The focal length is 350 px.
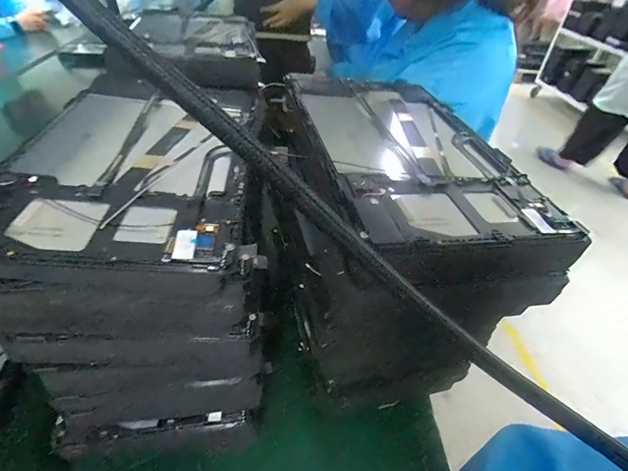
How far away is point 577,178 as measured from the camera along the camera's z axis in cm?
207.1

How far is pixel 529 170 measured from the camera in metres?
2.203

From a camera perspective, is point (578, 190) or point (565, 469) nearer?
point (565, 469)

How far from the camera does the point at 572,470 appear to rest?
0.244 meters

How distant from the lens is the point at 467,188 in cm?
23.8

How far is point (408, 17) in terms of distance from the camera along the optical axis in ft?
2.197

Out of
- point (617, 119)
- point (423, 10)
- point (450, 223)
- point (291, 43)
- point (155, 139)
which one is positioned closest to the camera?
point (450, 223)

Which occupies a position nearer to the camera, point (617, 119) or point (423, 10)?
point (423, 10)

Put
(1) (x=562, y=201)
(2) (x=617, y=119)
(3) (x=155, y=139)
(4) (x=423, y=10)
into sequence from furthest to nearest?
(1) (x=562, y=201) > (2) (x=617, y=119) > (4) (x=423, y=10) > (3) (x=155, y=139)

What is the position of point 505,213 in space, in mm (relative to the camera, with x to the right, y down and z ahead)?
(121, -14, 223)

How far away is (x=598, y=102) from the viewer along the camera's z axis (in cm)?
184.0

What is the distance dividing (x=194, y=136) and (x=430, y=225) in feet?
0.648

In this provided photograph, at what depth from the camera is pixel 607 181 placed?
1923 millimetres

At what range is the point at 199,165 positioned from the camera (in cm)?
25.2

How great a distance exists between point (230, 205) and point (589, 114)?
9.392ft

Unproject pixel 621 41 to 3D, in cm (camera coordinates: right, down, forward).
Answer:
(178.1, -112.2, 203.1)

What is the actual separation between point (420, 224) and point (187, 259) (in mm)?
130

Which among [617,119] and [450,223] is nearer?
[450,223]

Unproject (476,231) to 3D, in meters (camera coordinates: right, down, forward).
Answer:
(0.095, -0.002, 0.205)

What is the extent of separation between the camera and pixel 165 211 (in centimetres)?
21.0

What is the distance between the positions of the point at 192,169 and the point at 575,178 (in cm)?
246.9

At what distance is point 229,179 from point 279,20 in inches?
43.56

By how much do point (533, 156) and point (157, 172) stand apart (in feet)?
7.868
